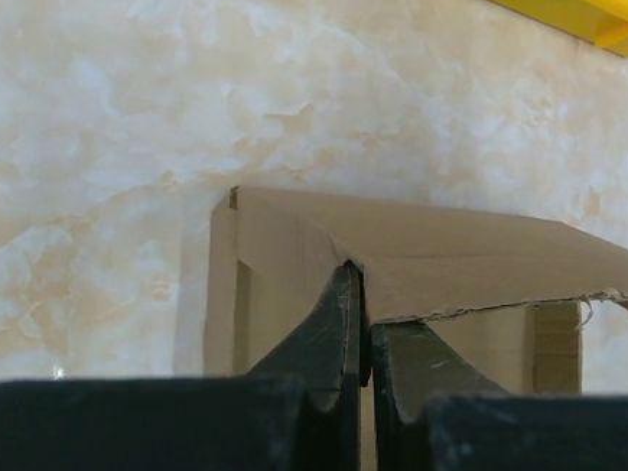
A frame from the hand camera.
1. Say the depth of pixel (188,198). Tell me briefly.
The depth is 10 inches.
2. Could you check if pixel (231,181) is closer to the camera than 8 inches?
no
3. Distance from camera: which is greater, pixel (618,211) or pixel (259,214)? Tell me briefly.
Pixel (618,211), I'd say.
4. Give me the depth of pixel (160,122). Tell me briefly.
Roughly 10 inches from the viewpoint.
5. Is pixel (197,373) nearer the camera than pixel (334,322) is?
no
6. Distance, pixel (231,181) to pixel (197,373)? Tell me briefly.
4 inches or so.
